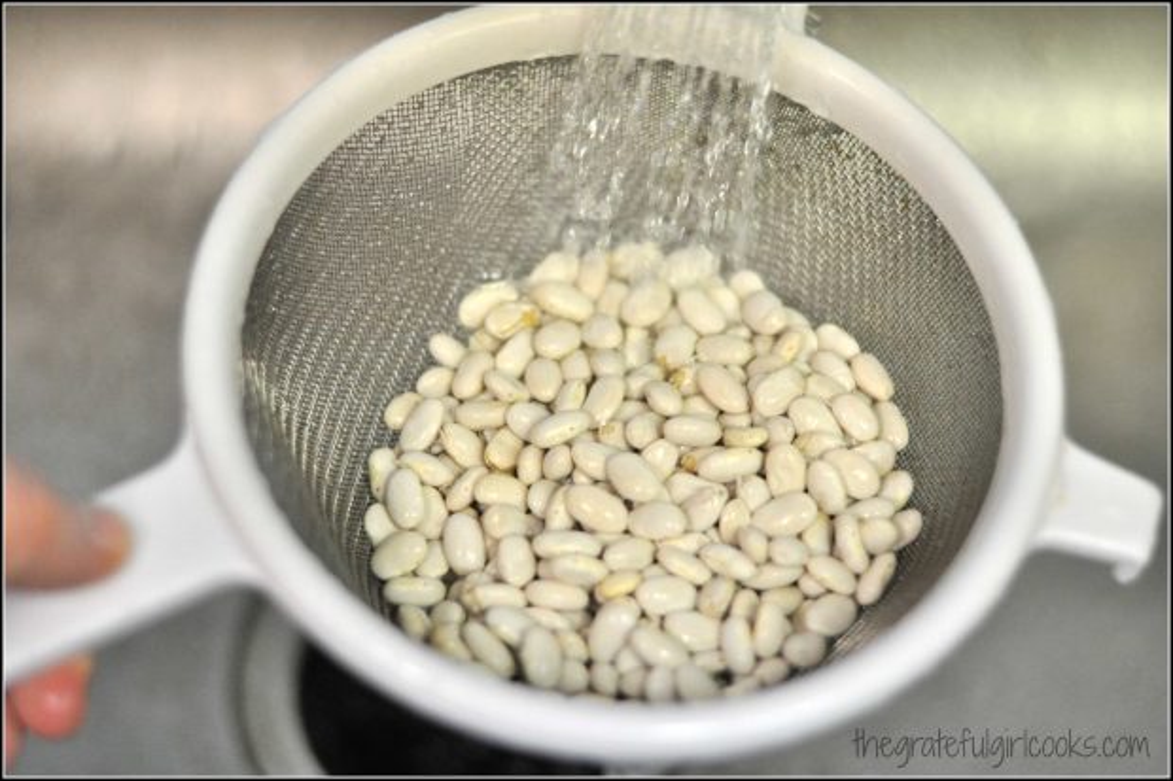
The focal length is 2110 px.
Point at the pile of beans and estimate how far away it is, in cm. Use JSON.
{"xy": [638, 483], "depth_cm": 35.6}
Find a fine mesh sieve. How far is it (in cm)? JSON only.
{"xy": [504, 222], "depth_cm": 38.5}
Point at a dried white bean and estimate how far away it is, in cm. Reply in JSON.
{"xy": [568, 545], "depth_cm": 35.0}
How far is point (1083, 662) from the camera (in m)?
0.40
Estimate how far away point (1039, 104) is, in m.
0.45
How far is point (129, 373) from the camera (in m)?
0.42
